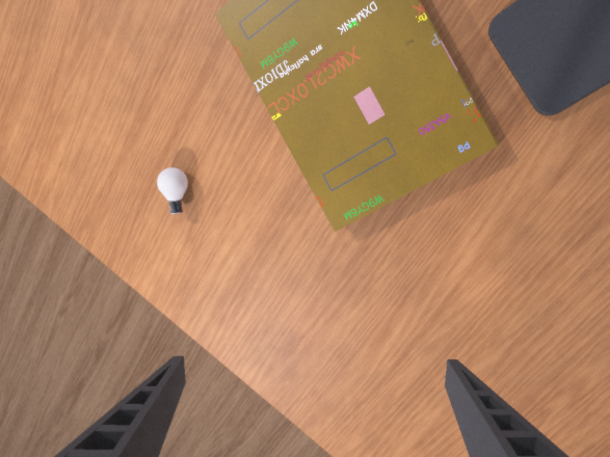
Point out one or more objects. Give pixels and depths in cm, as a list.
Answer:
- bulb [173, 188]: 40.1 cm
- phone [571, 37]: 29.4 cm
- book [355, 87]: 33.5 cm

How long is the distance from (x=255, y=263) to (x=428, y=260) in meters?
0.150

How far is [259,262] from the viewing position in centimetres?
41.3

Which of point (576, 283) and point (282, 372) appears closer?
point (576, 283)

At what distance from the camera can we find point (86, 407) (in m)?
1.428

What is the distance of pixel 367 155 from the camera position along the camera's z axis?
34.2 cm

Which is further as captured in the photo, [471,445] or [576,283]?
[576,283]

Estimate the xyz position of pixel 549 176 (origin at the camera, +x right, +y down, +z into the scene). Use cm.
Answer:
(16.9, -3.6, 32.1)

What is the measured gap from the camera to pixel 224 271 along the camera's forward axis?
427 mm

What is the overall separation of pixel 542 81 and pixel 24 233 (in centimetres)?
145.2

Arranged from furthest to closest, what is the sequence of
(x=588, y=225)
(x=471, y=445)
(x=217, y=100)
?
(x=217, y=100)
(x=588, y=225)
(x=471, y=445)

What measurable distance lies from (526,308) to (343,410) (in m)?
0.179

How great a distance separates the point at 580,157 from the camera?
0.312 m

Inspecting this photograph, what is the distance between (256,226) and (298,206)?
0.045 m

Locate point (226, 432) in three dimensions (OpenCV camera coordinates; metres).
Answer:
(-0.213, 0.551, 1.262)

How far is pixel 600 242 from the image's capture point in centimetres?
31.8

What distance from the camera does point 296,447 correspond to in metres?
1.192

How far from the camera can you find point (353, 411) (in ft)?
1.346
